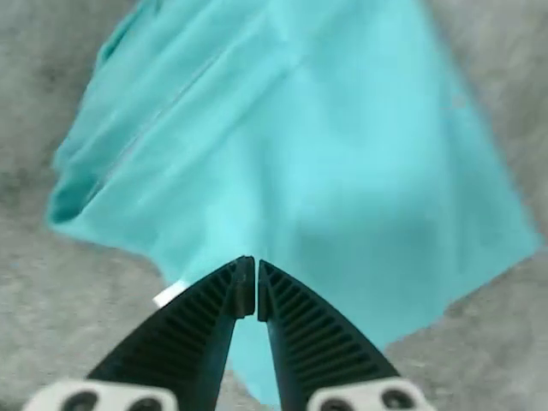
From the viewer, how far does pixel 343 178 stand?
6.21 inches

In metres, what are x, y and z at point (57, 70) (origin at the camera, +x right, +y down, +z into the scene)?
(-0.087, -0.052, 0.149)

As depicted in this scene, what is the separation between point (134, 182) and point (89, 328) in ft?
0.311

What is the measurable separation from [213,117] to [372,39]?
65 mm

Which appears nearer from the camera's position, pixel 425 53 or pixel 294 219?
pixel 425 53

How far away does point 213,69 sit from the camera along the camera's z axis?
0.464 ft

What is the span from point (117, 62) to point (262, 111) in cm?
5.7

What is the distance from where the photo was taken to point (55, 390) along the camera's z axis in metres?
0.069

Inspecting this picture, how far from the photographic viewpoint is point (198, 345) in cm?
9.0

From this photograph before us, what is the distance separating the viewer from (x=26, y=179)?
16.7 cm

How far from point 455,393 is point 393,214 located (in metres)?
0.128

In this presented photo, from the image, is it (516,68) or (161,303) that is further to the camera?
(161,303)

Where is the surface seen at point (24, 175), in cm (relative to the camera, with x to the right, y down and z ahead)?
(-11.1, -1.3, 16.7)

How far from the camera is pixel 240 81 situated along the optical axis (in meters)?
0.144

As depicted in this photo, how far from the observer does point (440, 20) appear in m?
0.142

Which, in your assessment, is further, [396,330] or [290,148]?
[396,330]

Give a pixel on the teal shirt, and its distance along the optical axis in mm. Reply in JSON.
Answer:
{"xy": [342, 145], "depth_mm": 153}

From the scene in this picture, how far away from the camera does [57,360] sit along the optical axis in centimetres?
21.2
